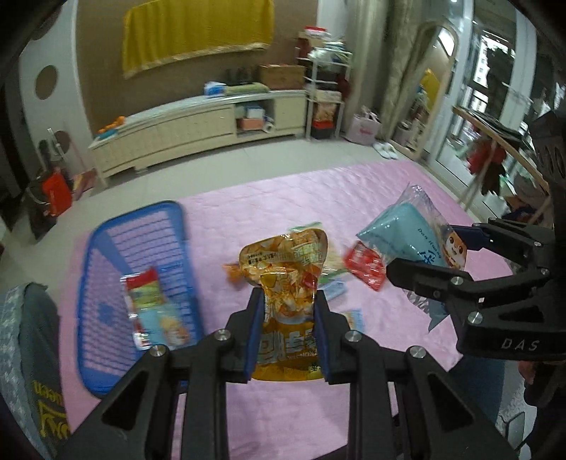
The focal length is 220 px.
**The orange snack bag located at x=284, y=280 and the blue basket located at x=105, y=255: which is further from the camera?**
the blue basket

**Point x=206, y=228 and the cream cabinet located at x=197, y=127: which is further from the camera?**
the cream cabinet located at x=197, y=127

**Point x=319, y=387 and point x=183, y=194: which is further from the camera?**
point x=183, y=194

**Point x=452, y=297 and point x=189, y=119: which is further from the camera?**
point x=189, y=119

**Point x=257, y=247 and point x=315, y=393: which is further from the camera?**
point x=315, y=393

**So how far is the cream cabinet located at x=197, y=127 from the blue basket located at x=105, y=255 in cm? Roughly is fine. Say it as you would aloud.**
one hundred thirty-five centimetres

